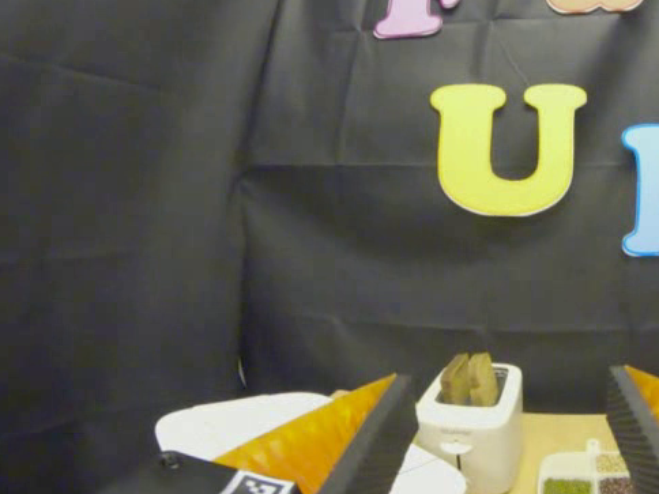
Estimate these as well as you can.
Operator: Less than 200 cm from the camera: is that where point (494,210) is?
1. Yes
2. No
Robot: 1.
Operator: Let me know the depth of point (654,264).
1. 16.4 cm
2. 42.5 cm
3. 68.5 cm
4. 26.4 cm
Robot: 3.
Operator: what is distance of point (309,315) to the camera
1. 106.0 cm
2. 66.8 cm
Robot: 1.
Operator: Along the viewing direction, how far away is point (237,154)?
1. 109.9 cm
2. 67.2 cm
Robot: 1.
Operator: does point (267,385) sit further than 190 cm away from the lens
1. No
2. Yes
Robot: 1.
